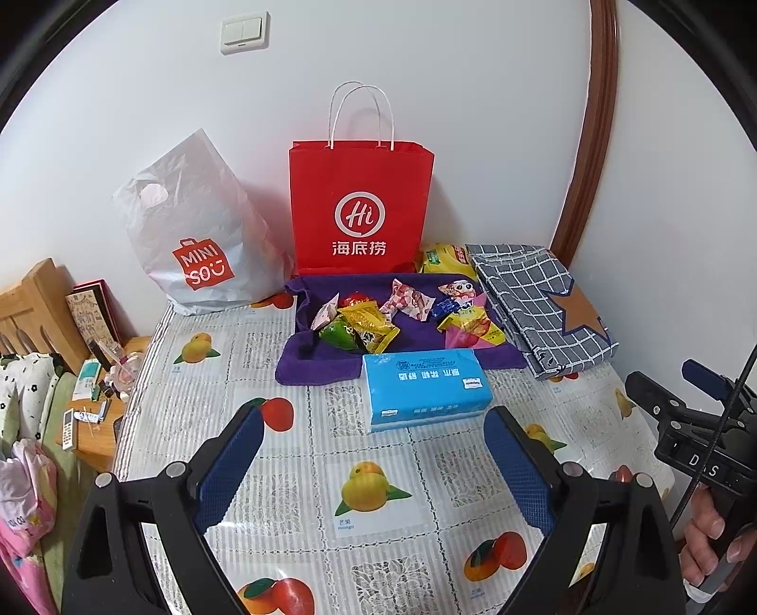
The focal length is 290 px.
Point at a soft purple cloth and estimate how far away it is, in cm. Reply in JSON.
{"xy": [308, 359], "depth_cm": 41.5}
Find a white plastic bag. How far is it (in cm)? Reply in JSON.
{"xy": [198, 235], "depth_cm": 36.7}
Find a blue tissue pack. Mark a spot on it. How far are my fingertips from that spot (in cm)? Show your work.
Where the fingertips would meet: pixel (373, 404), depth: about 13.1 cm
Blue tissue pack: pixel (424, 387), depth: about 33.6 cm
Forward = object depth - fingertip depth = 33.6 - 13.1 = 20.5 cm
Right of the fingertips: about 6.0 cm
Down from the fingertips: about 3.5 cm
Total distance = sqrt(forward^2 + right^2 + down^2) = sqrt(20.5^2 + 6.0^2 + 3.5^2) = 21.6 cm
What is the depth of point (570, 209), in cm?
60.5
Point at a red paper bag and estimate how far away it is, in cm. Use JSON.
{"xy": [358, 195], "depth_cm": 43.5}
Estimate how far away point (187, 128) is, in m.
0.368
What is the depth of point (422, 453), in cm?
33.3
